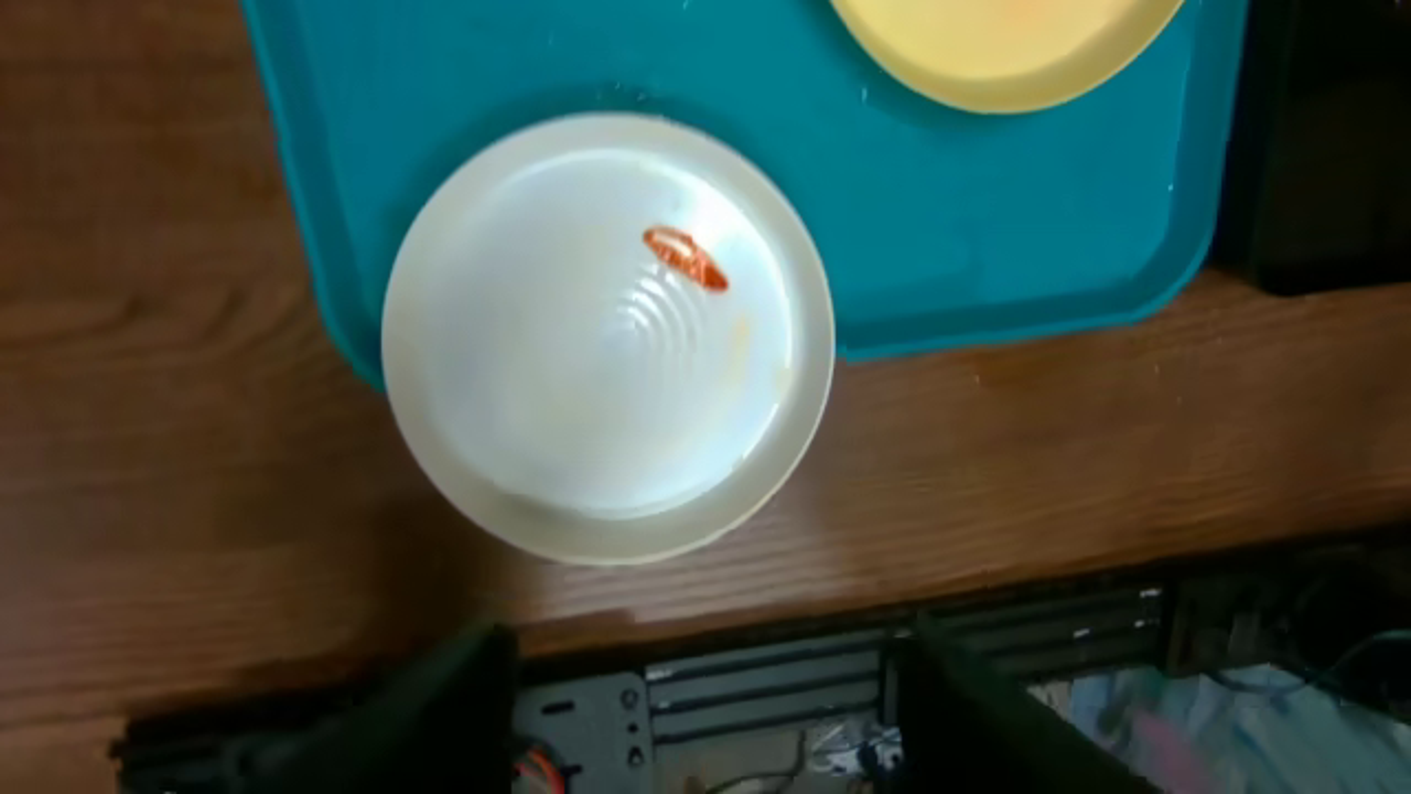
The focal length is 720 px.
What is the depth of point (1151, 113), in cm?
33.6
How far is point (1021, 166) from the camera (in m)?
0.333
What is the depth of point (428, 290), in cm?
29.4
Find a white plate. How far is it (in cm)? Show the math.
Location: (607, 331)
Edges: (382, 339), (834, 339)
Apparent size = 834 − 382 = 452 px
True size ≈ 18.9 cm
Depth = focal length × true size / apparent size = 720 × 18.9 / 452 = 30.1 cm
